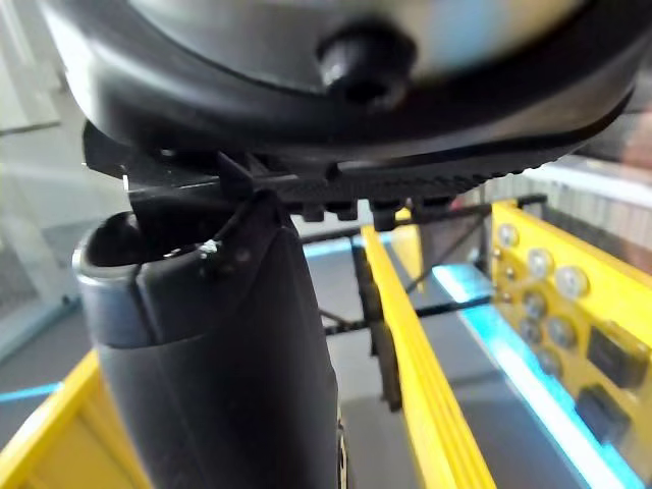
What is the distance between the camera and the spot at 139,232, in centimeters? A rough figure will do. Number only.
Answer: 7
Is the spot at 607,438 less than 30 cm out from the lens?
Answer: no
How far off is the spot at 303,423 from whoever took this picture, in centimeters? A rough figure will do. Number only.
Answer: 7
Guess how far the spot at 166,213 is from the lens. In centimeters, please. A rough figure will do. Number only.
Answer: 7
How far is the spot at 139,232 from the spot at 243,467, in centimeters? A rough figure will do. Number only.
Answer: 6
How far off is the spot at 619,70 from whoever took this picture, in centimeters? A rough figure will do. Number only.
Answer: 5
